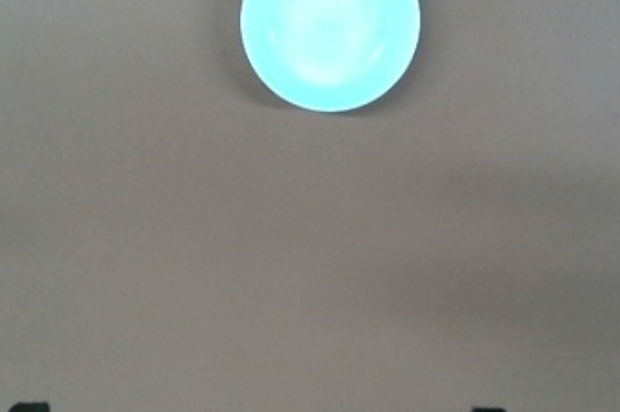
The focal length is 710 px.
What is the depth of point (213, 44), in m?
0.519
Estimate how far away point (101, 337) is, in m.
0.568
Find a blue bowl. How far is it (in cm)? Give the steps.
Position in the image: (331, 22)
Edges: (239, 21), (420, 21)
Size in pixels = 420 − 239 = 181 px
Actual size ≈ 12.4 cm
Distance from the camera = focal length × actual size ÷ size in pixels = 710 × 12.4 ÷ 181 = 48.6 cm
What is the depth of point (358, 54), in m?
0.513
